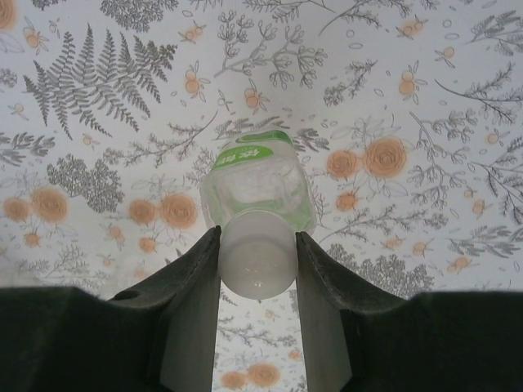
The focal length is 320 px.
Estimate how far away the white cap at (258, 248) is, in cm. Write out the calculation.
Physical span ≈ 3.6 cm
Edges: (258, 211), (258, 299)
Apparent span = 299 − 211 = 88 px
Depth = focal length × physical span / apparent span = 320 × 3.6 / 88 = 13.1 cm
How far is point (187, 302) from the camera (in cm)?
7.6
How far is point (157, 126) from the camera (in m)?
0.315
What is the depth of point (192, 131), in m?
0.314
